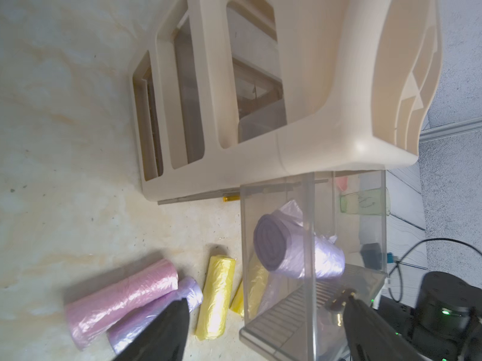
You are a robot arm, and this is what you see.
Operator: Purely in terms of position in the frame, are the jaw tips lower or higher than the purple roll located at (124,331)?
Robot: higher
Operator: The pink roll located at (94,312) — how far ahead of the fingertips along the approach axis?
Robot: 5.7 cm
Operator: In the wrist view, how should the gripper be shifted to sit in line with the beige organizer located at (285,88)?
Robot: 1.3 cm to the right, 8.5 cm up
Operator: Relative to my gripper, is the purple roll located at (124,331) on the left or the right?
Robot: left
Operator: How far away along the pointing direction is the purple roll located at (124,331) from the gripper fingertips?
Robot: 5.9 cm
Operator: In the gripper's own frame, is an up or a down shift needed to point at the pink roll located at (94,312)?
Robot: down
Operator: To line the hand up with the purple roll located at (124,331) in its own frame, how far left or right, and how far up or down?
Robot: 13.7 cm to the left, 12.2 cm down
